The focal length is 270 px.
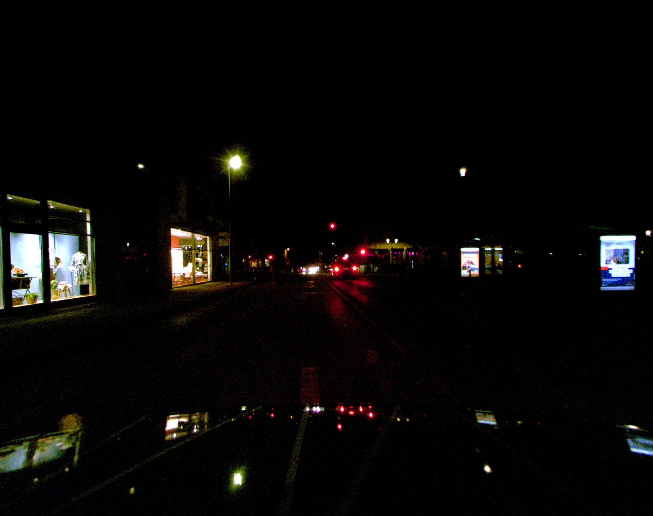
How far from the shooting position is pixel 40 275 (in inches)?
331

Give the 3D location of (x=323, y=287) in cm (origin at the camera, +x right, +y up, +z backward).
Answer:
(-24, -195, -1758)

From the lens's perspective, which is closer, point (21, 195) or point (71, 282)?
point (21, 195)

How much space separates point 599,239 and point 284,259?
58144 mm

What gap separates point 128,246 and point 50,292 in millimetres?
5789

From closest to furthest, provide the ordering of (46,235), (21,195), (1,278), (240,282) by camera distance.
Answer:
(1,278)
(21,195)
(46,235)
(240,282)

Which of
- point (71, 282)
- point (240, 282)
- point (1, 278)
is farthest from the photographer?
point (240, 282)

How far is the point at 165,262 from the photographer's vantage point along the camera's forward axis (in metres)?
14.3

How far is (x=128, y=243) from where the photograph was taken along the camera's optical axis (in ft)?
44.9

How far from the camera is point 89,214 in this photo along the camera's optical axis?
9668 millimetres

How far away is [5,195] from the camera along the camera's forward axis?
22.5ft

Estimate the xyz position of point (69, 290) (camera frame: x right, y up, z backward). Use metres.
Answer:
(-8.84, -1.13, -8.75)

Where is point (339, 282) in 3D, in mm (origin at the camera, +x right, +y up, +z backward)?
(1014, -1974, -21326)

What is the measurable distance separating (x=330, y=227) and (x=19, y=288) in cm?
2889

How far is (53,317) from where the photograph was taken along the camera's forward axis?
7449 mm

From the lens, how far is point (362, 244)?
41.9 metres

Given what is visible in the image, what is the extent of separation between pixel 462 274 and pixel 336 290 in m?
8.60

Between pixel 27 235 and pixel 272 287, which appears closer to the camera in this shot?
pixel 27 235

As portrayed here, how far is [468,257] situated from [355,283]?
759cm

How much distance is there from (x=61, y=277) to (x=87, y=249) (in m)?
1.29

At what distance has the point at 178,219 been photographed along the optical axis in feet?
52.5

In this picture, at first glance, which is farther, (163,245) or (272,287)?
(272,287)

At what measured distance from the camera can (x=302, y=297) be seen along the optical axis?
13.0 meters
